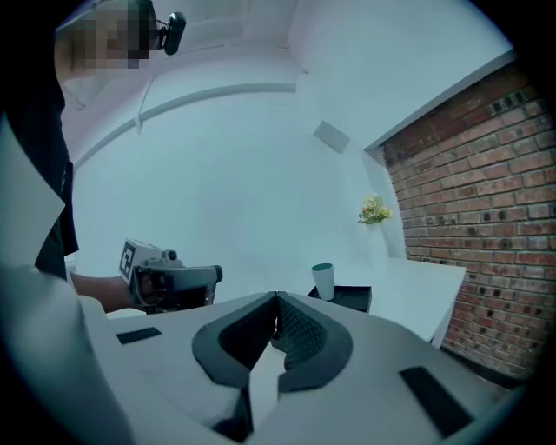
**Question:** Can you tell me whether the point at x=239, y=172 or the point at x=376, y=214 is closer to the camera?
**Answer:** The point at x=376, y=214.

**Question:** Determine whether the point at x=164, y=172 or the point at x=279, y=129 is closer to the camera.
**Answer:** The point at x=164, y=172.

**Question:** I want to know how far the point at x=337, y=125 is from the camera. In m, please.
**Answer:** About 0.647 meters.

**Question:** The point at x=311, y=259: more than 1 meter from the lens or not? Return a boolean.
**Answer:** False

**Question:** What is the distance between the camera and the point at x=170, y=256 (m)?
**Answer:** About 0.205 meters.

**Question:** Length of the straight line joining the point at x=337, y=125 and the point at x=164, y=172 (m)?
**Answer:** About 1.065 meters.

